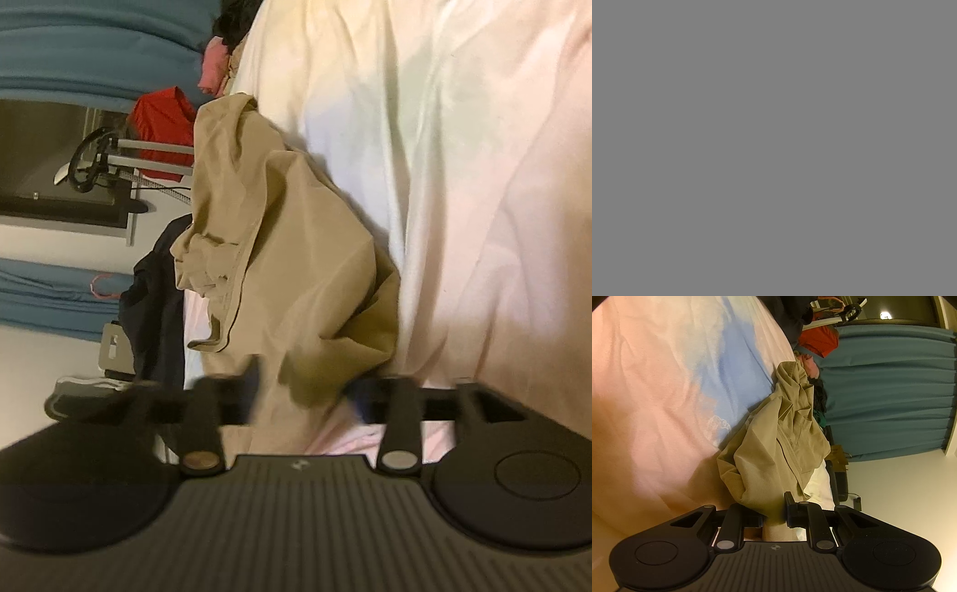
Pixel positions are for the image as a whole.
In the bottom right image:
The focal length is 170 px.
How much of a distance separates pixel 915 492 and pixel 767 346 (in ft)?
6.965

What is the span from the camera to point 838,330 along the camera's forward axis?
102.7 centimetres

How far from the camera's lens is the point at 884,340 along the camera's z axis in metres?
0.997

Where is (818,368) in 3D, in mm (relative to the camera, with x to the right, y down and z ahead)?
(354, -717, 1294)

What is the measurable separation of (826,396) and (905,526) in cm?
160.3

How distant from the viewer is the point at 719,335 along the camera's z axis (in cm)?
13.9

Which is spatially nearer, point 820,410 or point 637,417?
point 637,417

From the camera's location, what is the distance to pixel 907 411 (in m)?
1.437

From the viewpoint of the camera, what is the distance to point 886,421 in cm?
160.5

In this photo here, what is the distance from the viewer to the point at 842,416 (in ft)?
5.563

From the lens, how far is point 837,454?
1.704 meters

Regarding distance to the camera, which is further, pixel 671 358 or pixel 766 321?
pixel 766 321

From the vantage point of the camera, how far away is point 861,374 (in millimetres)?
1304

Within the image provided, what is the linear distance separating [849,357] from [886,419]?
857 millimetres

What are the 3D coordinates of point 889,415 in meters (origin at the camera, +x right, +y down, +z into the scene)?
(1.226, -0.396, 1.518)

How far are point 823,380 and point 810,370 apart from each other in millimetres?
287

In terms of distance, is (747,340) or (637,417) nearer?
(637,417)
